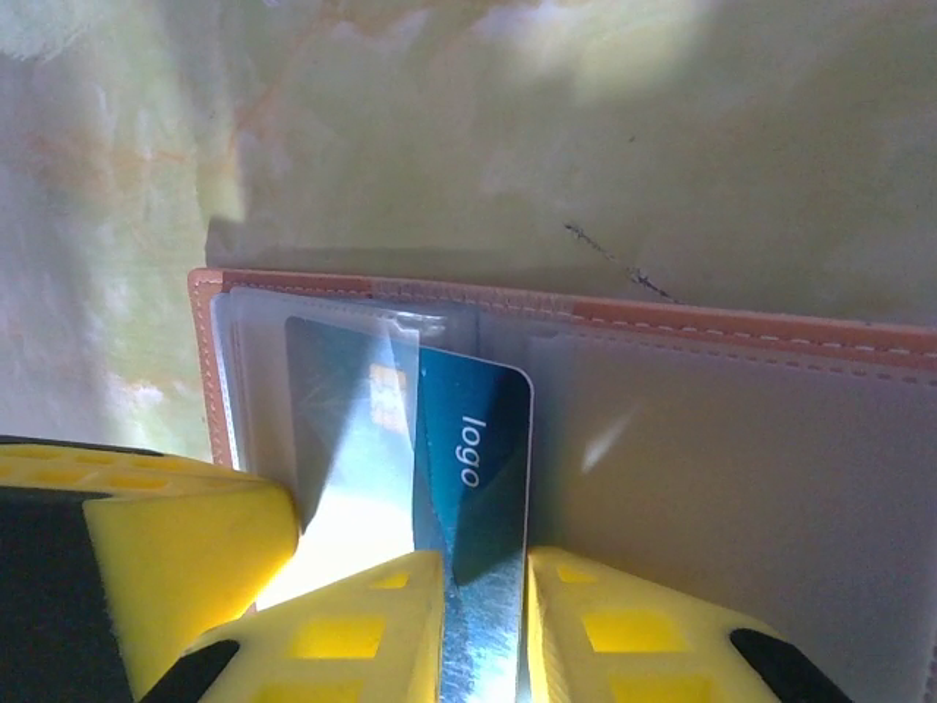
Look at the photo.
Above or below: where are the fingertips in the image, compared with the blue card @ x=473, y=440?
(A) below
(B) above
A
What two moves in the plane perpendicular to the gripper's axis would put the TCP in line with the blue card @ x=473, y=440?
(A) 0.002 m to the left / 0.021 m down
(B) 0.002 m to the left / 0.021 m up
B
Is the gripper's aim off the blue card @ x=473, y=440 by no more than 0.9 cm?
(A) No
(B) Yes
A
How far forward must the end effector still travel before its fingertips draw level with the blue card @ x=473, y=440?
0.007 m
